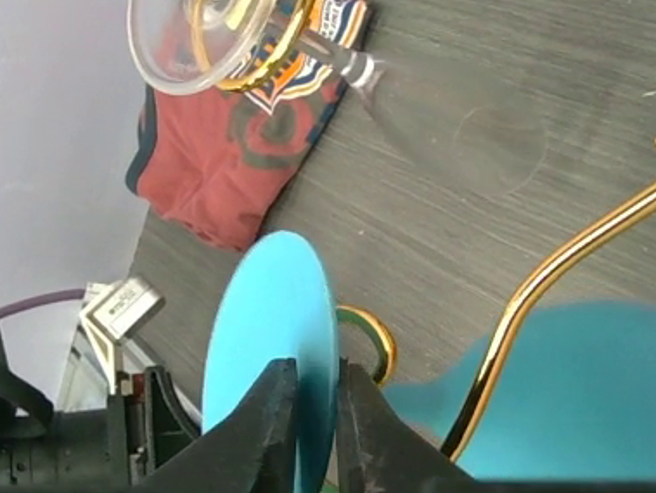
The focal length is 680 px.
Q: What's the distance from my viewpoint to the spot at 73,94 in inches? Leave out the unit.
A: 26.1
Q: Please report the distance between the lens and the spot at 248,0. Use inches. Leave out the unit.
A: 8.0
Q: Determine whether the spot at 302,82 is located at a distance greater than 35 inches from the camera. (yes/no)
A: no
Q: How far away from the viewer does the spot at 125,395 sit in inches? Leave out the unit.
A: 15.3
